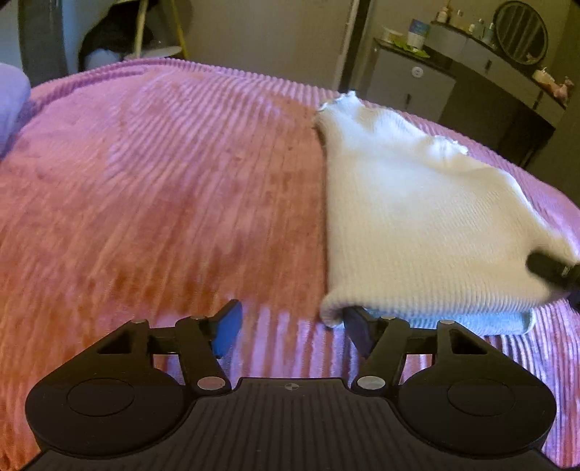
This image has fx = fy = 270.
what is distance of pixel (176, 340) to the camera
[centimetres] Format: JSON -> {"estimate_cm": 8.3}
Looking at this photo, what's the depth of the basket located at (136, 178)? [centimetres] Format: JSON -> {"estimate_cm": null}
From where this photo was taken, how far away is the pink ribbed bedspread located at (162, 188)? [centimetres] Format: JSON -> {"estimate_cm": 20.0}
